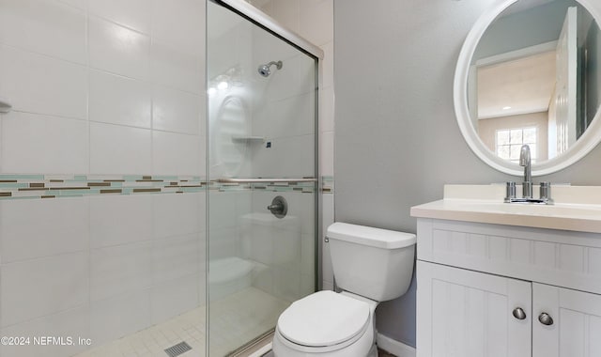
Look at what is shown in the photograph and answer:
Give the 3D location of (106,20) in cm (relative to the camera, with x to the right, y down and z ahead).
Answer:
(-109, -89, 148)

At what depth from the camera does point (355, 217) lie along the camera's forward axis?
64.1 inches

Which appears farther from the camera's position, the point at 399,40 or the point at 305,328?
the point at 399,40

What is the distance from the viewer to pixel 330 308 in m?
1.17

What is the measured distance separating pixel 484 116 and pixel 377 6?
873mm

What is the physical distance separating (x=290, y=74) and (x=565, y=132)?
1.35 m

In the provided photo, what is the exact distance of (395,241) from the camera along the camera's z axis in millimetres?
1210

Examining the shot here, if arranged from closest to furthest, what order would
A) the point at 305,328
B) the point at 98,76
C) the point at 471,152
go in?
the point at 305,328 < the point at 471,152 < the point at 98,76

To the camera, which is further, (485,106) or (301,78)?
(301,78)

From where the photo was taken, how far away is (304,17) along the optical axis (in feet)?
6.15

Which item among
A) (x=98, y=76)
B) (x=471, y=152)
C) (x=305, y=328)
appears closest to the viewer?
(x=305, y=328)

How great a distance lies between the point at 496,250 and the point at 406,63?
105 cm

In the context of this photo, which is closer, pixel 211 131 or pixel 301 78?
pixel 211 131

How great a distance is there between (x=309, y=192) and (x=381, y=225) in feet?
1.66

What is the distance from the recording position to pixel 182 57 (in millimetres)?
1854

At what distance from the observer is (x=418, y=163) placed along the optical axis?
1378 mm

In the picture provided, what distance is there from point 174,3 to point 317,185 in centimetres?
159

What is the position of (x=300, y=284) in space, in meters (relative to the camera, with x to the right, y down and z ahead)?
(0.00, 0.69, 1.72)

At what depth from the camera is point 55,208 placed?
134 cm

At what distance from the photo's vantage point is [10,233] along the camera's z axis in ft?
4.00

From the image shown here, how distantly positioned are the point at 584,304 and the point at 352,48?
154cm

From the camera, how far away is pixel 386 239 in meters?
1.23

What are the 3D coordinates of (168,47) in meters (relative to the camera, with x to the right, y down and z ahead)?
(-0.89, -0.88, 1.77)
